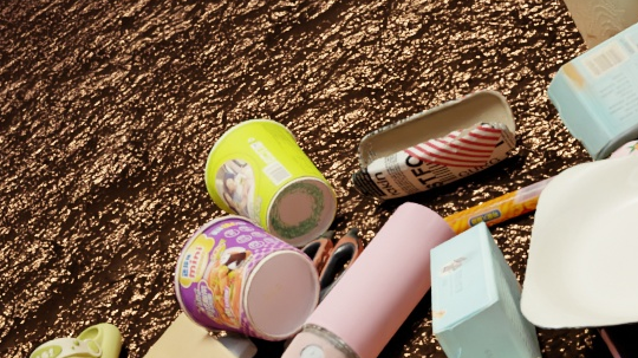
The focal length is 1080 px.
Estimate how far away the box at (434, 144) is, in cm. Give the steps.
Endpoints: (351, 181), (514, 119)
True span ≈ 16.9 cm
Span in pixels = √((514 - 351)² + (181 - 119)²) = 174 px
Distance = focal length × true span / span in pixels = 1080 × 16.9 / 174 = 104.9 cm
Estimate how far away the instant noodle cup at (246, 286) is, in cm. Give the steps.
Endpoints: (174, 278), (317, 278)
True span ≈ 13.0 cm
Span in pixels = 317 - 174 = 143 px
Distance = focal length × true span / span in pixels = 1080 × 13.0 / 143 = 98.2 cm
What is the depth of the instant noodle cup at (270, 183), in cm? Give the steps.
Endpoints: (225, 131), (310, 244)
True span ≈ 14.5 cm
Span in pixels = √((310 - 225)² + (244 - 131)²) = 141 px
Distance = focal length × true span / span in pixels = 1080 × 14.5 / 141 = 111.1 cm
